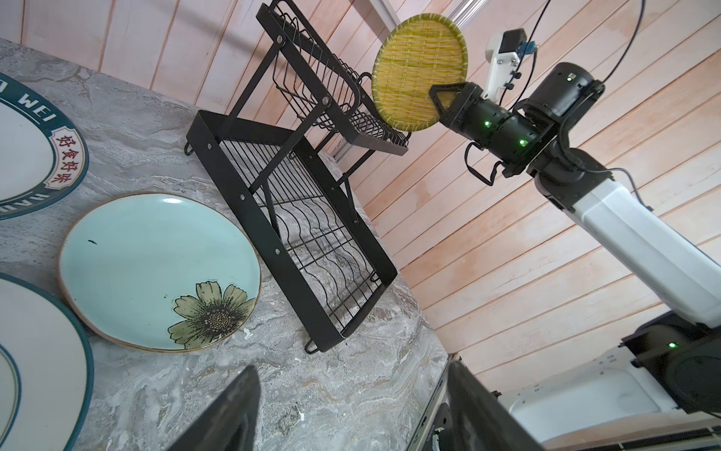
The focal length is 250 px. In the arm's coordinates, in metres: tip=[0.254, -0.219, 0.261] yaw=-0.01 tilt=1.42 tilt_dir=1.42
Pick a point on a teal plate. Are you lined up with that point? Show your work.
Teal plate: at (159, 277)
Where the gripper would land if it went straight down: below the picture
Error right in the picture ≈ -0.086 m
Error up in the picture ≈ 0.161 m
Picture right, in the arm's axes = (cos(yaw), sin(yaw)) = (cos(-0.01), sin(-0.01)) = (1.000, -0.010)
Picture up, in the arm's axes = (-sin(yaw), cos(yaw)) = (0.010, 1.000)
Move = error right · picture right + error up · picture up = -0.086 · (1.000, -0.010) + 0.161 · (0.010, 1.000) = (-0.084, 0.162) m
New position = tip + move = (0.254, -0.219) + (-0.084, 0.162) = (0.170, -0.057) m
Distance to move = √((-0.084)² + 0.162²) = 0.182 m
Lined up (within 0.02 m)? 0.182 ≥ 0.02, so no
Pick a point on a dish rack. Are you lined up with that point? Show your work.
Dish rack: at (324, 256)
Where the gripper would land if it went straight down: below the picture
Error right in the picture ≈ 0.123 m
Error up in the picture ≈ 0.322 m
Picture right, in the arm's axes = (cos(yaw), sin(yaw)) = (cos(-0.01), sin(-0.01)) = (1.000, -0.010)
Picture up, in the arm's axes = (-sin(yaw), cos(yaw)) = (0.010, 1.000)
Move = error right · picture right + error up · picture up = 0.123 · (1.000, -0.010) + 0.322 · (0.010, 1.000) = (0.126, 0.321) m
New position = tip + move = (0.254, -0.219) + (0.126, 0.321) = (0.380, 0.102) m
Distance to move = √(0.126² + 0.321²) = 0.345 m
Lined up (within 0.02 m)? 0.345 ≥ 0.02, so no
